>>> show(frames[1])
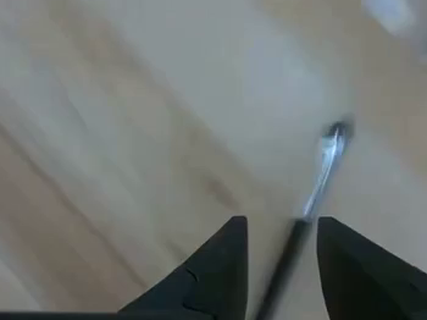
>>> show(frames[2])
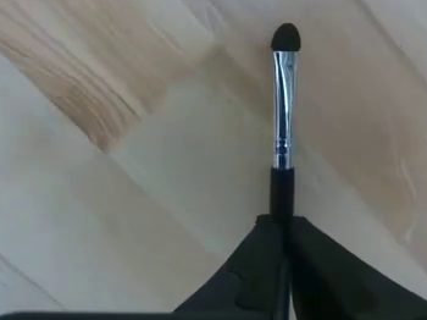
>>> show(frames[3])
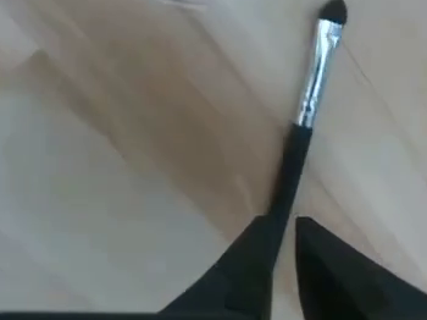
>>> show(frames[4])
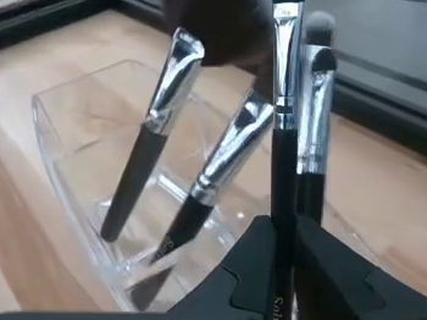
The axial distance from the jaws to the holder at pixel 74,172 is 14.4 centimeters.
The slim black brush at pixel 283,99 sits 10.4 centimeters from the camera.
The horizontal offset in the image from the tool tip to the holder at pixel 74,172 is 12.2 centimeters left.
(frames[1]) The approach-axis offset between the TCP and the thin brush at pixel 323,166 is 3.1 centimeters.
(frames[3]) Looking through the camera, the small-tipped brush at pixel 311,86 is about 11.7 centimeters away.
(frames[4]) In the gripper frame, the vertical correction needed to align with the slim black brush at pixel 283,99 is 3.5 centimeters up.
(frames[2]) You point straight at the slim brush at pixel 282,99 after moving 0.0 centimeters left and 3.4 centimeters up.
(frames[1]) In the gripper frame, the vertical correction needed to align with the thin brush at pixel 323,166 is 0.7 centimeters up.
